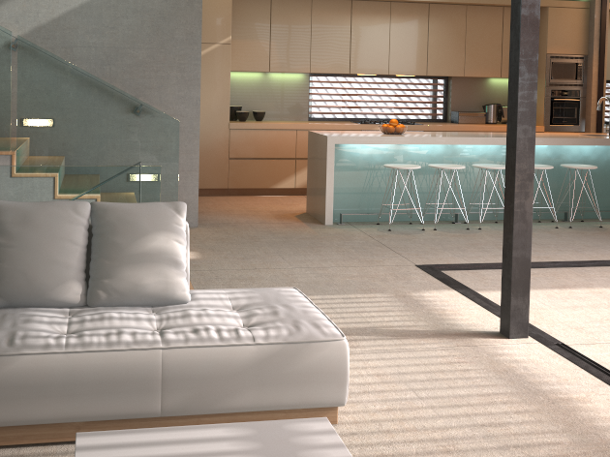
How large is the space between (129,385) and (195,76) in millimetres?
5052

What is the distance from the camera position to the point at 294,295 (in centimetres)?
441

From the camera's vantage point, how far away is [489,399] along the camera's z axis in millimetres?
4210

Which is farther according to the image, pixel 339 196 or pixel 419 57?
pixel 419 57

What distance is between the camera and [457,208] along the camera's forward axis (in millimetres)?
8646

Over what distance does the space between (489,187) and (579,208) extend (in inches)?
39.3

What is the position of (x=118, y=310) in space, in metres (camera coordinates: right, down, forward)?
(-0.87, 0.38, 4.07)

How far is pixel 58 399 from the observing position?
3.47 metres

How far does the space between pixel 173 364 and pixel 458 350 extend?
6.33 ft

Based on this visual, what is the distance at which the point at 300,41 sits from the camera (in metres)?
10.6

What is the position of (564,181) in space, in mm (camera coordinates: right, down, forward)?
(2833, -520, 9437)

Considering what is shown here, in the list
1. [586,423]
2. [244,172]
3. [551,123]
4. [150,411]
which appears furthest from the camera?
[551,123]

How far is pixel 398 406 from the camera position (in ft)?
13.4

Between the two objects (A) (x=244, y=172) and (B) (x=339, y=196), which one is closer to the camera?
(B) (x=339, y=196)

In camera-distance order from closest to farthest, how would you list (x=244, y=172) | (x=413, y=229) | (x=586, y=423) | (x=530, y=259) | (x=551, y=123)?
1. (x=586, y=423)
2. (x=530, y=259)
3. (x=413, y=229)
4. (x=244, y=172)
5. (x=551, y=123)

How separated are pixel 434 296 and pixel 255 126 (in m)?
4.91

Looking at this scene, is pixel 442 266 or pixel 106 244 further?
pixel 442 266

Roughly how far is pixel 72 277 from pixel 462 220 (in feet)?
19.3

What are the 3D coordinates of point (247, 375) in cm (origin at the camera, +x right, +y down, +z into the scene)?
(-24, 60, 364)

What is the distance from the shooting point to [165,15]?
795 cm

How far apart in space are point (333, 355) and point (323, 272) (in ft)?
9.66

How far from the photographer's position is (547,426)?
3.92 metres

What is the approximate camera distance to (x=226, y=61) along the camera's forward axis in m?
10.2
